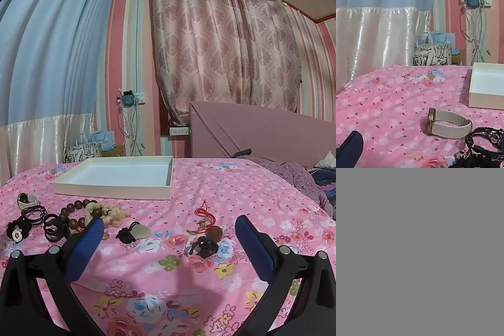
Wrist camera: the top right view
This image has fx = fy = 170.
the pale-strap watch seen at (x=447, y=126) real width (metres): 0.071
